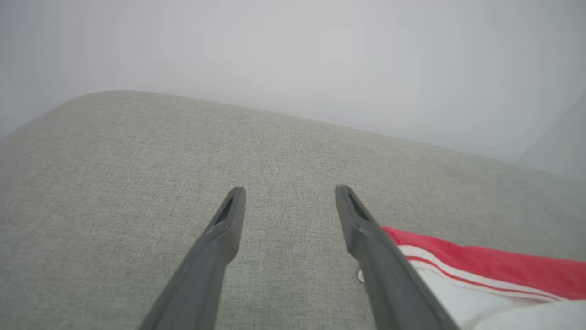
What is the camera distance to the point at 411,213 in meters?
0.208

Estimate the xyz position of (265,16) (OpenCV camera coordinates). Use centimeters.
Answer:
(-4.9, -25.4, 40.6)

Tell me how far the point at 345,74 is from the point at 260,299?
449 mm

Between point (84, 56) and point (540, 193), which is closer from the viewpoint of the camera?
point (540, 193)

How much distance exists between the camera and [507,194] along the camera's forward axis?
250 millimetres

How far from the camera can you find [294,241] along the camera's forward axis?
6.84 inches

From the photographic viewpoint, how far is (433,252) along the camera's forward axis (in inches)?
6.81

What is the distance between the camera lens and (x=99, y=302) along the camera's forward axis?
0.416 ft

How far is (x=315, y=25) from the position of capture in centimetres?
42.0

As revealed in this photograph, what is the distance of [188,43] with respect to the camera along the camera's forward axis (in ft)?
1.397

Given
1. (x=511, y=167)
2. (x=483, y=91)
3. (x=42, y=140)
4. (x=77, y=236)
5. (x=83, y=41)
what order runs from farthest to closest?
(x=483, y=91)
(x=83, y=41)
(x=511, y=167)
(x=42, y=140)
(x=77, y=236)

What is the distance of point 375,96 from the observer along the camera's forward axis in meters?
0.510

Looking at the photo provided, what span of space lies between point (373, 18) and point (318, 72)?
0.452ft

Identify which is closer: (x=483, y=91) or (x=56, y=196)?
(x=56, y=196)

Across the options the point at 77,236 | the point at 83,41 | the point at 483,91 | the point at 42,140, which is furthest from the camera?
the point at 483,91

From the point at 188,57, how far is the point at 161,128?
241mm

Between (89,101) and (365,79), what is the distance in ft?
1.600

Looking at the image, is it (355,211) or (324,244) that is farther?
(324,244)

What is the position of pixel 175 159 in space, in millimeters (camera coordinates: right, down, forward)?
(-119, 4, 227)

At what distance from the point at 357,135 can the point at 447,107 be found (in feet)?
1.233

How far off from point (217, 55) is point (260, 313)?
0.444 metres

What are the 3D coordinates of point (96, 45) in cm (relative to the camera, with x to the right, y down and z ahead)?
(-37.7, -21.3, 41.6)

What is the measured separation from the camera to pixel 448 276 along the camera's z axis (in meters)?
0.165
